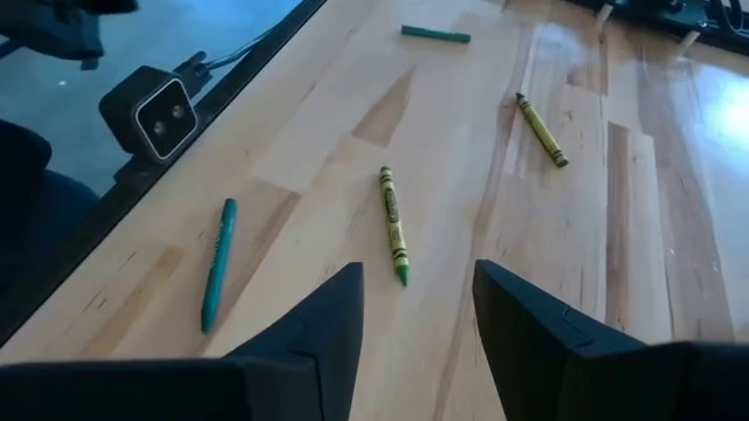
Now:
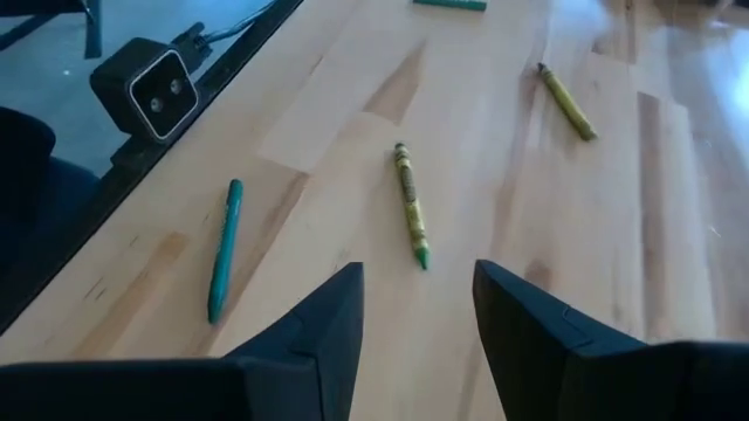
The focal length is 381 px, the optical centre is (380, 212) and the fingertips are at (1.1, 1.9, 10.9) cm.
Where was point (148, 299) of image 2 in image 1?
[145, 309]
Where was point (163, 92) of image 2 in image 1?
[166, 117]
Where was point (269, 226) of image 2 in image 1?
[260, 244]
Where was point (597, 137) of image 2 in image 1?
[569, 163]
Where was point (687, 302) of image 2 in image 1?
[647, 317]
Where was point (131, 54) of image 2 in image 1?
[138, 82]
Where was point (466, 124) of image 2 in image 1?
[447, 150]
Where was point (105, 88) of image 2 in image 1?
[113, 112]
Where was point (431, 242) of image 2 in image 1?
[411, 261]
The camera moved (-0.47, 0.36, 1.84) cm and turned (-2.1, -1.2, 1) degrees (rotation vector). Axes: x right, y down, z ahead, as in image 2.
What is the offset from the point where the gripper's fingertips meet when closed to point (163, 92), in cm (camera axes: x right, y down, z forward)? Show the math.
Match in image 1: (166, 117)
Lens distortion: small
With the camera's turn undone = (166, 117) rotated by (2.1, 1.2, -1) degrees = (173, 107)
Disparity in y = 107 - 92 = 15 px
Pixels from centre = 107 - 212 = -105 px
Depth = (focal length * move down - pixels from centre * move ahead) / disparity = (381 * 0.36 - (-105) * 1.84) / 15 = (137.16 - (-193.2)) / 15 = 330.36 / 15 = 22.0 cm
Right of the camera ~ -12.7 cm
Down from the camera ~ -7.0 cm
Offset = (right, down, depth) - fingertips = (-12.7, -7.0, 22.0) - (1.1, 1.9, 10.9) = (-13.8, -8.9, 11.1) cm
Between the fingers? no
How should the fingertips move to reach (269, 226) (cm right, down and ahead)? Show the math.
Match in image 1: (260, 244)
Lens distortion: small
With the camera's turn undone = (260, 244) rotated by (2.1, 1.2, -1) degrees = (269, 232)
Disparity in y = 232 - 226 = 6 px, too small to triangulate
Estimated depth ~ 22.5 cm
Right of the camera = (x - centre x) * depth / focal length = (269 - 380) * 22.5 / 381 = -6.6 cm
Down from the camera = (y - centre y) * depth / focal length = (226 - 212) * 22.5 / 381 = 0.8 cm
Offset = (right, down, depth) - fingertips = (-6.6, 0.8, 22.5) - (1.1, 1.9, 10.9) = (-7.7, -1.1, 11.6) cm
Between the fingers? no
